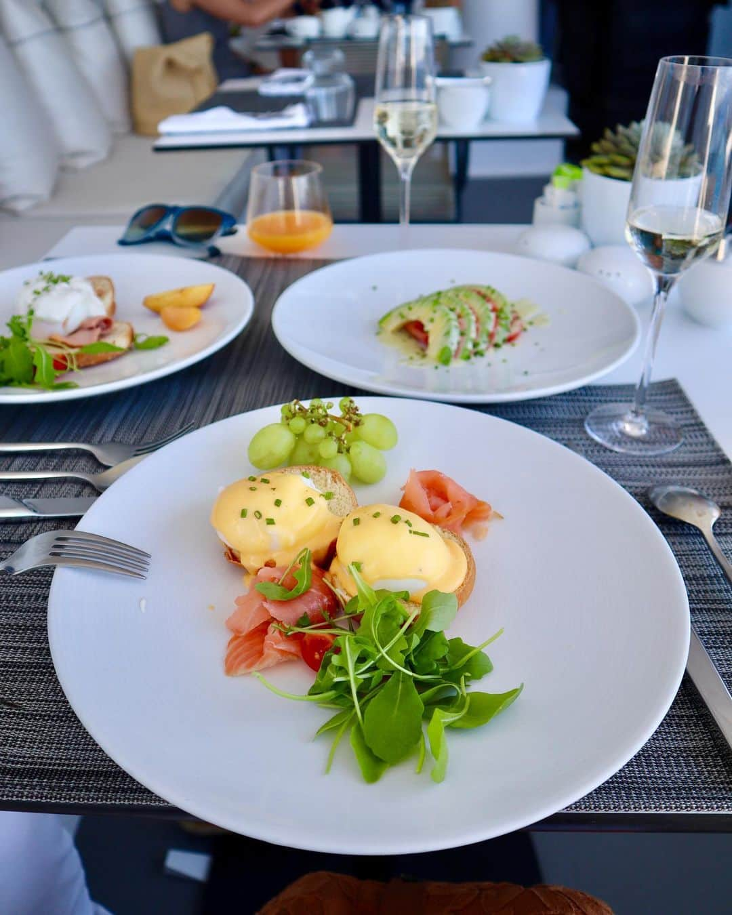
<question>Which one's longer overall, the white napkin at (234, 120) or the bunch of green grape?</question>
<answer>the white napkin</answer>
<question>Would you mind estimating how wide the green salad garnish at (398, 680) is? A rough figure will do.</question>
<answer>99mm or so.</answer>
<question>Which is nearest the camera out of the green salad garnish at (398, 680) and the champagne flute at (404, 96)?</question>
<answer>The green salad garnish sits closer.</answer>
